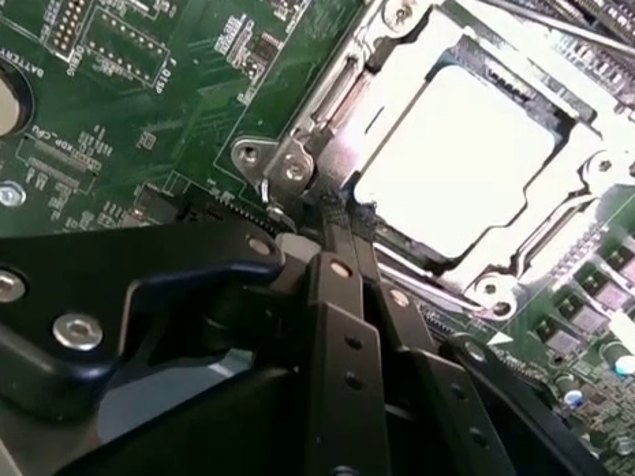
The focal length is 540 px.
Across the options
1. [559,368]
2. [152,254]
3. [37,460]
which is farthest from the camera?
[559,368]

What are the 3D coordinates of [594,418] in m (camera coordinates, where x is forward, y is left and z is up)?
(0.199, -0.102, -0.066)

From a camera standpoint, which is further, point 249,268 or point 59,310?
point 249,268

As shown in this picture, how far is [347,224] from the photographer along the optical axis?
5.82 inches

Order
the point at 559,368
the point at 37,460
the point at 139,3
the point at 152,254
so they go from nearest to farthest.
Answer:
1. the point at 37,460
2. the point at 152,254
3. the point at 139,3
4. the point at 559,368

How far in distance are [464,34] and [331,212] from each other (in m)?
0.055

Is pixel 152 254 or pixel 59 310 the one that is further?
pixel 152 254

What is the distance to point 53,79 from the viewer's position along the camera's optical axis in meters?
0.140

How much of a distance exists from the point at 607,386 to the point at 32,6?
0.213 meters

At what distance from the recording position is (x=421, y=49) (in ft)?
0.439

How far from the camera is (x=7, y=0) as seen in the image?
0.430ft

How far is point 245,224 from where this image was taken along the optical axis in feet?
0.388

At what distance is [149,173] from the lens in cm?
15.2

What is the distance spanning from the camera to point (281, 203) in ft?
0.503

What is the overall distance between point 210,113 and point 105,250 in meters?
0.067

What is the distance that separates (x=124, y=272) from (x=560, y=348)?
0.144 m

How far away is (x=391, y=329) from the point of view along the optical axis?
10.9 centimetres

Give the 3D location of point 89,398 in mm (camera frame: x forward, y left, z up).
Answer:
(69, 30, -21)

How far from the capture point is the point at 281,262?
11.4cm

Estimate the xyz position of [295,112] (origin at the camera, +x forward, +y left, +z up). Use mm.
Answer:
(146, 6, 33)

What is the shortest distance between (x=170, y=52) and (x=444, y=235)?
88 millimetres

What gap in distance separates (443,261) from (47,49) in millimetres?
122

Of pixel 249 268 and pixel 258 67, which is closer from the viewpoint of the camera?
pixel 249 268
